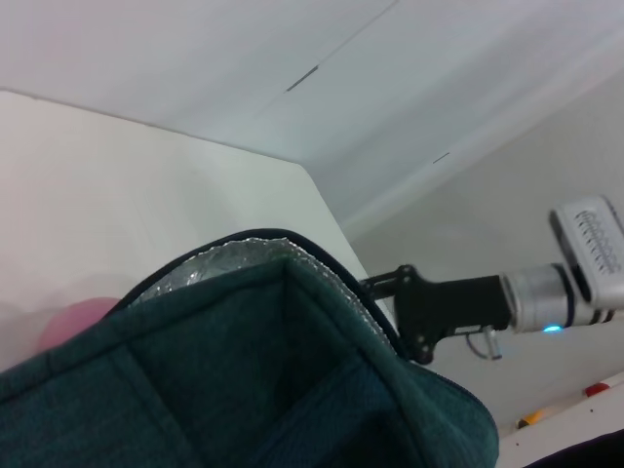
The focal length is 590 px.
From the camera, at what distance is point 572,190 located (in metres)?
1.452

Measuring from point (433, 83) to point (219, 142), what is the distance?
342 millimetres

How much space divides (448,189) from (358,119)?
2.532ft

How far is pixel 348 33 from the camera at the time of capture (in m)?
0.600

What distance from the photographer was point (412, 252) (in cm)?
159.5

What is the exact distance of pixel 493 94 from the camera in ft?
3.400

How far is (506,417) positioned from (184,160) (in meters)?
1.320

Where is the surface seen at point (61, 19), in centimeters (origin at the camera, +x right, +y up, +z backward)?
(-16.1, 14.4, -39.6)

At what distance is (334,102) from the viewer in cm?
74.1

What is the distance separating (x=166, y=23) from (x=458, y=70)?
518mm

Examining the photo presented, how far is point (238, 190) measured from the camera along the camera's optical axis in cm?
66.9

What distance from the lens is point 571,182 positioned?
1.451 metres

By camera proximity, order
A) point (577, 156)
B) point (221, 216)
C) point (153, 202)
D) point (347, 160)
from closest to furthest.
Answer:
point (153, 202) → point (221, 216) → point (347, 160) → point (577, 156)

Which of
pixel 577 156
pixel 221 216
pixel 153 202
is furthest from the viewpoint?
pixel 577 156

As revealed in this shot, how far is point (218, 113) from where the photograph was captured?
2.040 feet

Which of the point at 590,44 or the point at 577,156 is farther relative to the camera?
the point at 577,156

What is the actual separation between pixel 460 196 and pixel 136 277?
1.216 meters

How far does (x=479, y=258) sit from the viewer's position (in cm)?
154.5

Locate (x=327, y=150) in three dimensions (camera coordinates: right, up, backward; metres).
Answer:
(0.032, 0.130, -0.893)

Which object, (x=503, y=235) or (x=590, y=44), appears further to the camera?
(x=503, y=235)

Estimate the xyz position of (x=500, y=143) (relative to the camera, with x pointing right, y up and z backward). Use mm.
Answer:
(473, 226, -1454)

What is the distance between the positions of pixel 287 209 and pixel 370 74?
0.640 feet

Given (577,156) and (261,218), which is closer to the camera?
(261,218)
